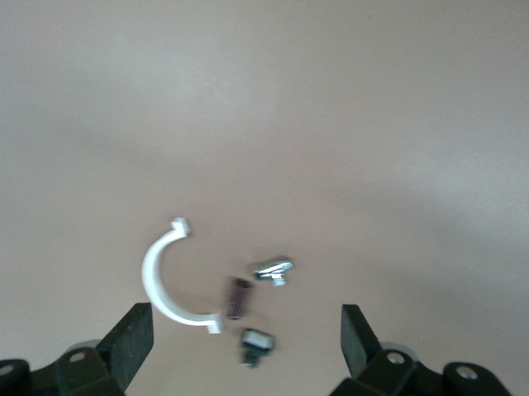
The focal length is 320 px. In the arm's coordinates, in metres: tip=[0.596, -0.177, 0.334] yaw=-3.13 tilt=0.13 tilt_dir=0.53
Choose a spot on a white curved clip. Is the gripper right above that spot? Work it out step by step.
White curved clip: at (157, 293)
Where the gripper would land: (284, 208)
Gap right in the picture ~ -0.214 m
Gap up in the picture ~ -0.142 m
Picture right, in the arm's axes = (cos(yaw), sin(yaw)) = (cos(-3.13), sin(-3.13)) = (-1.000, -0.012)
Picture up, in the arm's axes = (-sin(yaw), cos(yaw)) = (0.012, -1.000)
Move = gap right * picture right + gap up * picture up = -0.214 * (-1.000, -0.012) + (-0.142) * (0.012, -1.000) = (0.212, 0.145) m
New position = tip + move = (0.596, -0.177) + (0.212, 0.145) = (0.808, -0.032) m
Distance to move = sqrt(0.212**2 + 0.145**2) = 0.257 m
Lined up (within 0.02 m)? 0.257 >= 0.02, so no
